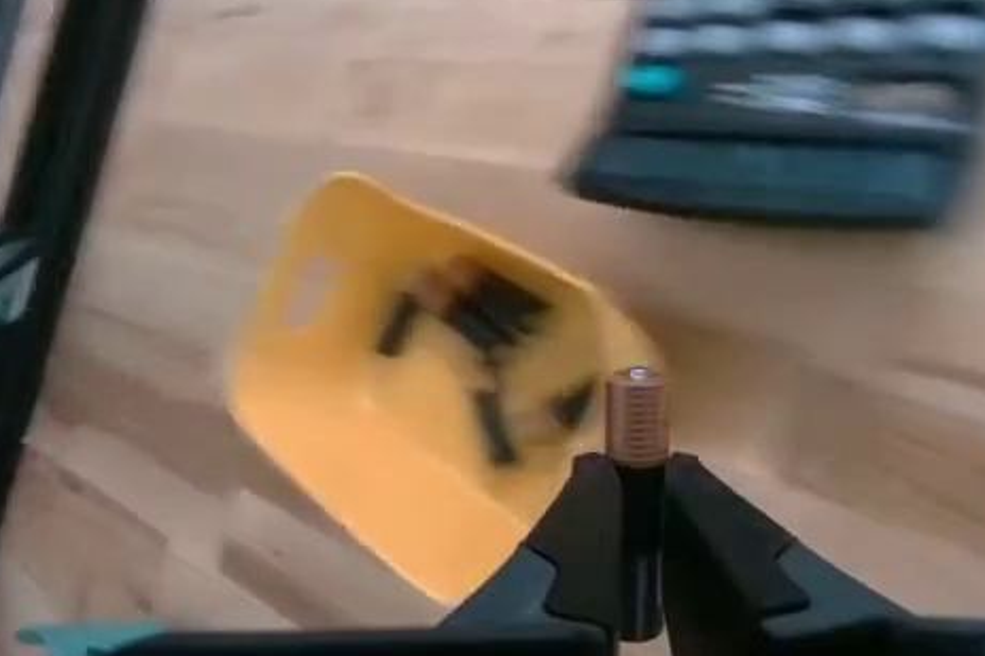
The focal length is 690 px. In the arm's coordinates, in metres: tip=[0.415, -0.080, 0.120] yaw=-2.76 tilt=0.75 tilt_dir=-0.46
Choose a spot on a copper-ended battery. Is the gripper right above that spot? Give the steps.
Copper-ended battery: at (633, 421)
Spot straight below the gripper: (819, 492)
Offset right in the picture ≈ 0.005 m (measured in the arm's xy plane; from this camera angle, the point appears left of the landing spot)
Offset up in the picture ≈ 0.009 m
Picture right, in the arm's axes = (cos(yaw), sin(yaw)) = (cos(-2.76), sin(-2.76)) = (-0.928, -0.372)
Picture up, in the arm's axes = (-sin(yaw), cos(yaw)) = (0.372, -0.928)
Move = offset right × picture right + offset up × picture up = 0.005 × (-0.928, -0.372) + 0.009 × (0.372, -0.928) = (-0.001, -0.010) m
New position = tip + move = (0.415, -0.080) + (-0.001, -0.010) = (0.414, -0.090) m
Length of the move = √((-0.001)² + (-0.010)²) = 0.010 m
Lined up (within 0.02 m)? 0.010 < 0.02, so yes
